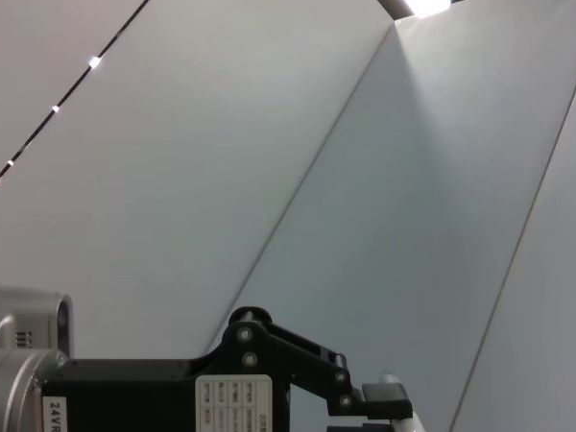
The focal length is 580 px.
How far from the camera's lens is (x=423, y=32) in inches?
38.74

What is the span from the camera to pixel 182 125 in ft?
2.747

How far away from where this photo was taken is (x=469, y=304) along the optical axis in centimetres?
60.4

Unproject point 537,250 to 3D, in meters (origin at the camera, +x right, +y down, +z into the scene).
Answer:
(0.254, 0.035, 0.591)

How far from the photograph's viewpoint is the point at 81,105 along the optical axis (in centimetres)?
75.6

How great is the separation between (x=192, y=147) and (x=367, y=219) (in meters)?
0.272

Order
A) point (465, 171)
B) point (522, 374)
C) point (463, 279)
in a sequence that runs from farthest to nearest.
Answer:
1. point (465, 171)
2. point (463, 279)
3. point (522, 374)

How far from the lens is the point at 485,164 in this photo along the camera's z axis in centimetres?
70.5

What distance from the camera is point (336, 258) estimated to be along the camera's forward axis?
2.571 feet

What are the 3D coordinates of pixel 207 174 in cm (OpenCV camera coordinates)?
(-11.7, -6.1, 85.5)

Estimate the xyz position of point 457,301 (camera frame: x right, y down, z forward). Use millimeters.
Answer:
(180, 92, 617)

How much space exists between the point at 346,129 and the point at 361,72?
0.441 ft

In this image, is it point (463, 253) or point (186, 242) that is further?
point (186, 242)

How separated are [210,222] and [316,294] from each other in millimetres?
198

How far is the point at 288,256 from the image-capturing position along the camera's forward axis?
854mm

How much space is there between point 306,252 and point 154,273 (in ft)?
0.702

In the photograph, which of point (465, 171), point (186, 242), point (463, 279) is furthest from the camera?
point (186, 242)

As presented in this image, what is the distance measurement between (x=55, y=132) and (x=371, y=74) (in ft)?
1.771

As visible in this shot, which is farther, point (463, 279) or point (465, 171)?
point (465, 171)

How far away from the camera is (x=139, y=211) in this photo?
2.602 ft

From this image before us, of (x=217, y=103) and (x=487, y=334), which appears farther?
(x=217, y=103)

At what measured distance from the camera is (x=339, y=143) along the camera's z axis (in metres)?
0.954

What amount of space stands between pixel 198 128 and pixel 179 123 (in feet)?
0.099
